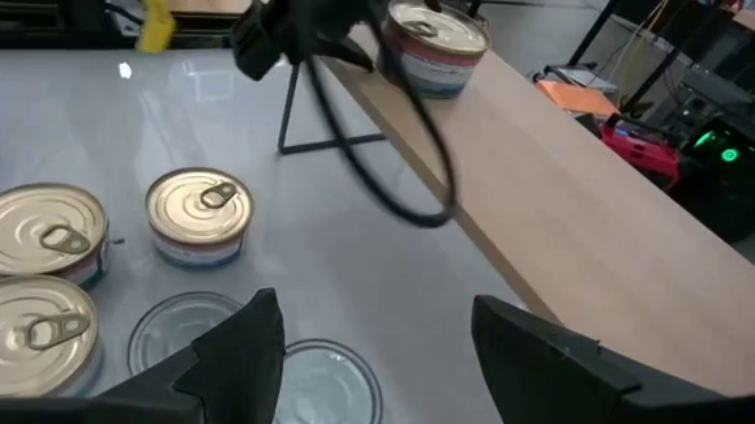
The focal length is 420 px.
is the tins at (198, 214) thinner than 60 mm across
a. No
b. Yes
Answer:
a.
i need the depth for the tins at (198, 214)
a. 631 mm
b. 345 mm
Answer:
b.
